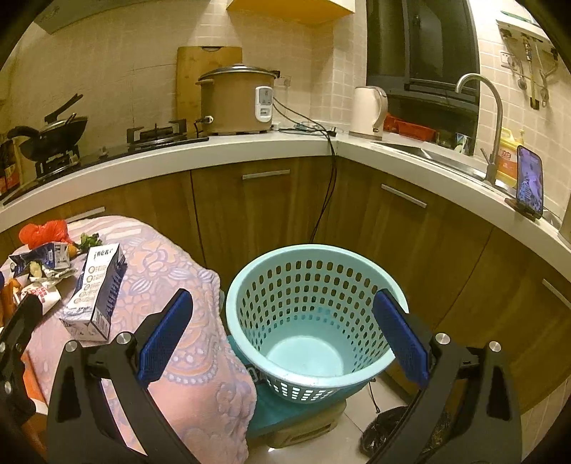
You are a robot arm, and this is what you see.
Along the viewing direction, how far away is the teal basket at [314, 314]? In m, please. 0.471 metres
Which is at less depth: pixel [315, 317] or pixel [181, 72]? pixel [315, 317]
In this picture, how far from the camera is pixel [198, 394]? In m, please. 0.141 metres
how far is it pixel [181, 72] to the teal basket at [314, 314]
In m, please. 1.060 metres
